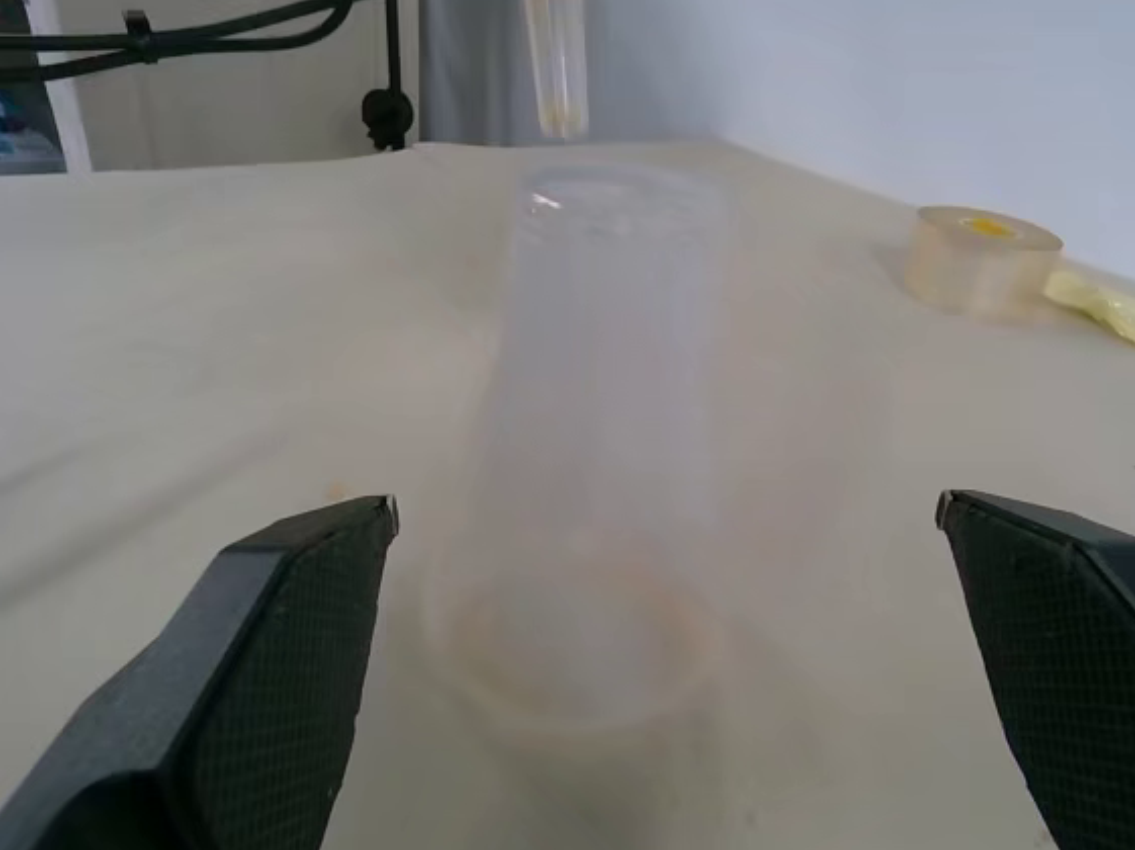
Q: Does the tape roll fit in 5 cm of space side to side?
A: no
